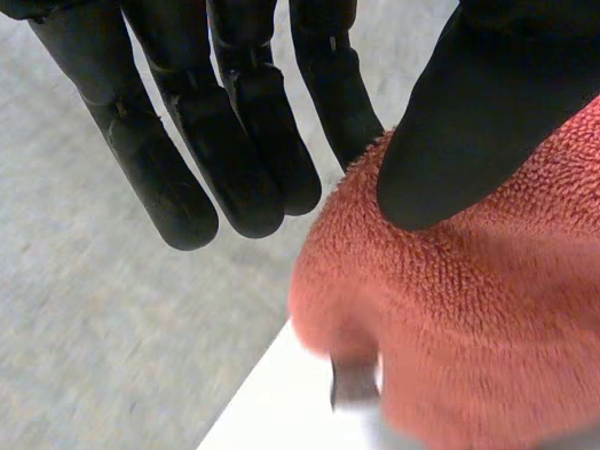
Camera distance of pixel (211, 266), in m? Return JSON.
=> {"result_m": 0.612}
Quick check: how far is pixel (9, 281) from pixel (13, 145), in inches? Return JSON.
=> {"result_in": 6.3}
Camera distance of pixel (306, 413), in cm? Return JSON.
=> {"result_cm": 44.7}
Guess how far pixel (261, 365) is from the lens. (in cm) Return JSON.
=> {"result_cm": 60.1}
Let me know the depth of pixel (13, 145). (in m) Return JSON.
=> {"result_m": 0.540}
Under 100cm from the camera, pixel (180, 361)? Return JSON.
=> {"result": true}
